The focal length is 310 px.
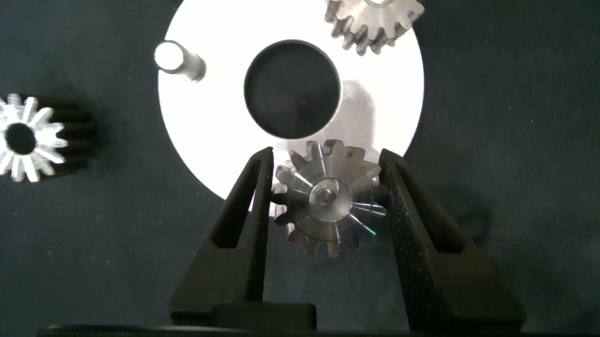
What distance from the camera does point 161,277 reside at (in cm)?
17.8

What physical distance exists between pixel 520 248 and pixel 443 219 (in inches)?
5.40

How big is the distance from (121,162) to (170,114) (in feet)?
0.136

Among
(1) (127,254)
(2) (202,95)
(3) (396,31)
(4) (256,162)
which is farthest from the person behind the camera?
(1) (127,254)

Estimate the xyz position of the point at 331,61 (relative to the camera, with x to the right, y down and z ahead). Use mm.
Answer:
(16, -54, 155)

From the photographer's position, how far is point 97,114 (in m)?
0.163

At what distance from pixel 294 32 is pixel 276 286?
14.3cm

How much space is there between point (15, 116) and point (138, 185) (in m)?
0.061

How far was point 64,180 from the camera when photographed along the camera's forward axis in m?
0.168

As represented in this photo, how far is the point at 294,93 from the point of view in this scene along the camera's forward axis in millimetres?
162

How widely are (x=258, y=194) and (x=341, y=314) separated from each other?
129 mm

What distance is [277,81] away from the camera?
0.528ft

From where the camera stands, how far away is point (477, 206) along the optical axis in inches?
6.98

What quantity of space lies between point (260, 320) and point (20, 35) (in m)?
0.194

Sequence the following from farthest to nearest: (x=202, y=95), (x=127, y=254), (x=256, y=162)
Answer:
(x=127, y=254), (x=202, y=95), (x=256, y=162)

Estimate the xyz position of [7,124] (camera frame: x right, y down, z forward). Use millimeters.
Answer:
(-135, -20, 139)

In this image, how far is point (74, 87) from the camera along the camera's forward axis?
16.1cm

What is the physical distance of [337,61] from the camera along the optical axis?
0.504ft

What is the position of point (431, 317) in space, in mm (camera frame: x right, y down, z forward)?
(31, 36, 71)

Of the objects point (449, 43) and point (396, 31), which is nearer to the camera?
point (396, 31)

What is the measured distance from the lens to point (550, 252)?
0.183 metres

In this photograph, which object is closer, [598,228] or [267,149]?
[267,149]
